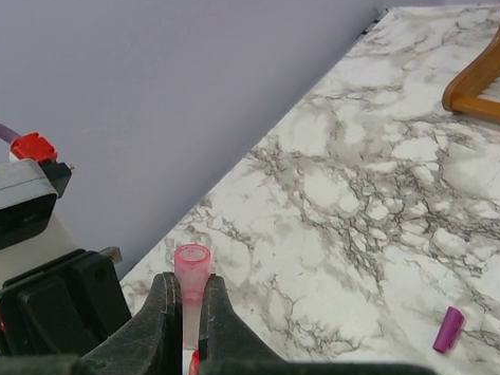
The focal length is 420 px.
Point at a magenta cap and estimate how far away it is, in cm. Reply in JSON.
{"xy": [451, 326], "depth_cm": 36.3}
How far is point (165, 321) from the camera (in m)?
0.099
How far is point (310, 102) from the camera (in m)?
0.700
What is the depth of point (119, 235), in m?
0.741
